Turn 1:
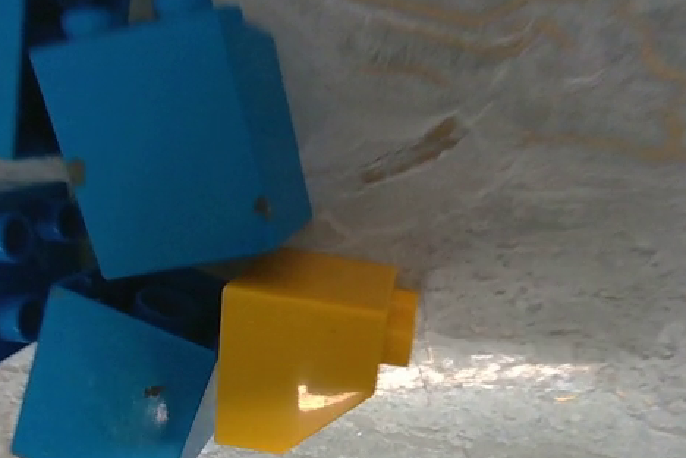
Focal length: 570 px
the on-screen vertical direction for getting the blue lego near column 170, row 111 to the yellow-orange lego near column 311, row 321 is down
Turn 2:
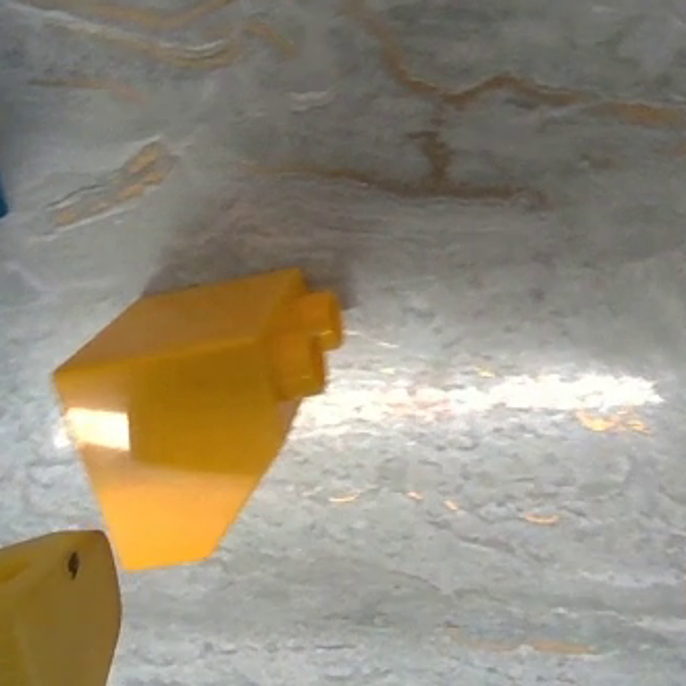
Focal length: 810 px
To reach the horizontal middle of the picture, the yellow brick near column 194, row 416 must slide right.
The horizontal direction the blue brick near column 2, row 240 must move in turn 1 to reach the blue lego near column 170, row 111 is right.
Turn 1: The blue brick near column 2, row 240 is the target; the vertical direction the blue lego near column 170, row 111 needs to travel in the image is down.
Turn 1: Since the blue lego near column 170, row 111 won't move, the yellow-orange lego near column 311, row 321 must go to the left in the image to meet it.
